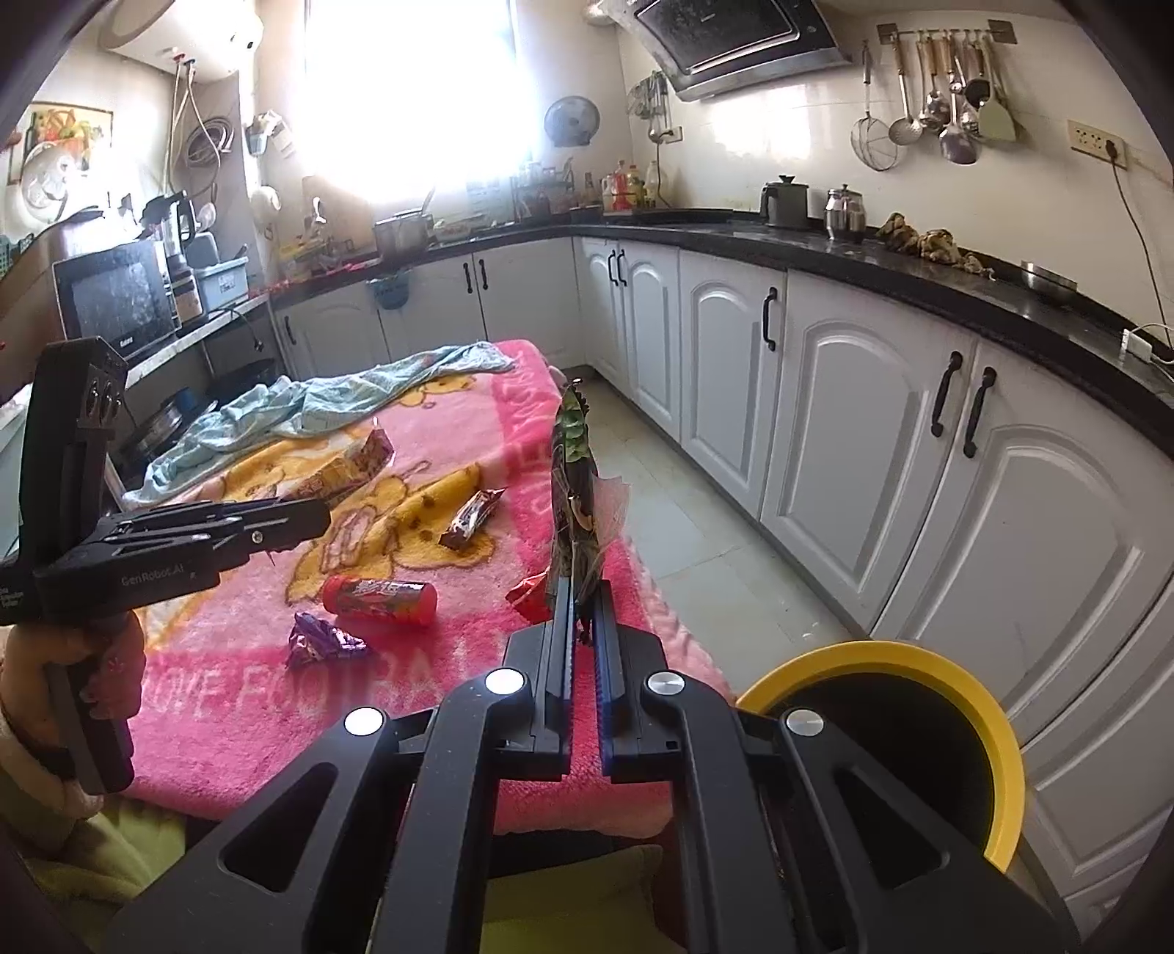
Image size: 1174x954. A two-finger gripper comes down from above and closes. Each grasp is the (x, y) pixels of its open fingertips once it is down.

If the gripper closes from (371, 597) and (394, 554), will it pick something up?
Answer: No

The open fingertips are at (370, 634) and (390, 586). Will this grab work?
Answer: Yes

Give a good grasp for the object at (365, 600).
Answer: [[365, 644], [388, 578]]

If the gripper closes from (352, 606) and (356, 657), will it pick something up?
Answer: No

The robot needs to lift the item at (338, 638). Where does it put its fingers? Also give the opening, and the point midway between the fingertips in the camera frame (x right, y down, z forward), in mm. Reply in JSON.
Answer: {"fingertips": [[321, 615], [323, 666]], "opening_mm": 50, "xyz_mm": [-190, 115, 275]}

